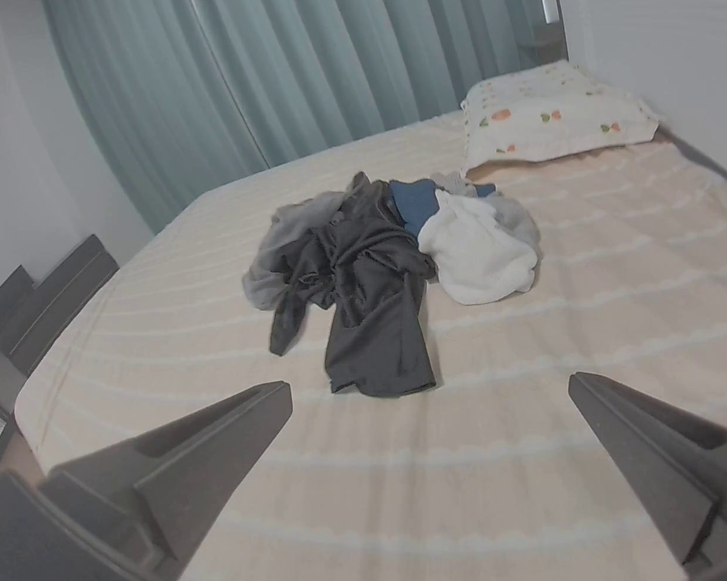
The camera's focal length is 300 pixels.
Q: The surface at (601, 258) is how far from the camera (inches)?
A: That's 12.3 inches.
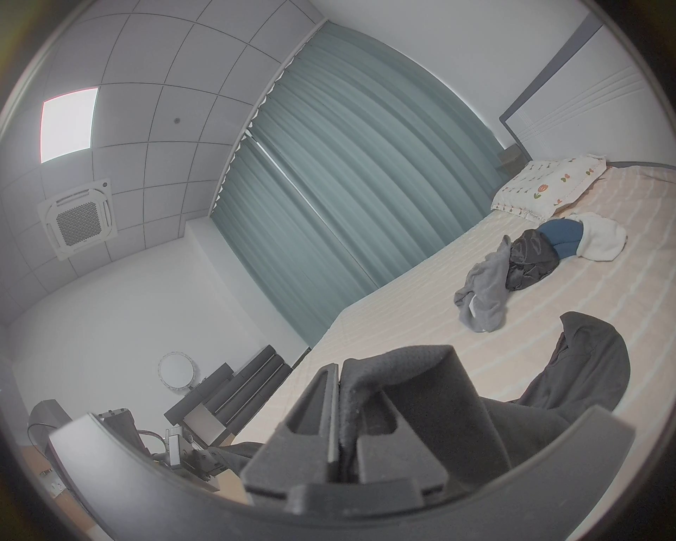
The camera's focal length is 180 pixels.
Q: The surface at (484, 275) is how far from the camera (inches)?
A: That's 16.0 inches.
